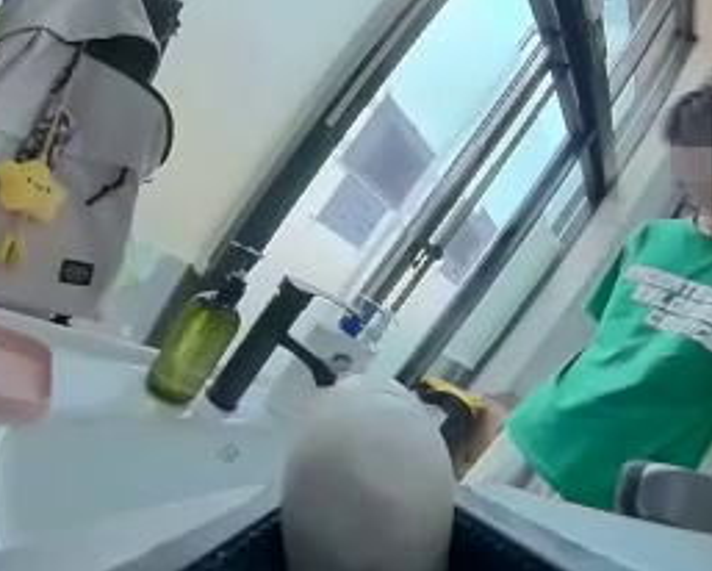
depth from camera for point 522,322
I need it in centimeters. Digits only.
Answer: 316.5
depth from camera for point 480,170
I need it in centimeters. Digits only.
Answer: 195.8
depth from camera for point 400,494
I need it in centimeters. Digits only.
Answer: 7.3
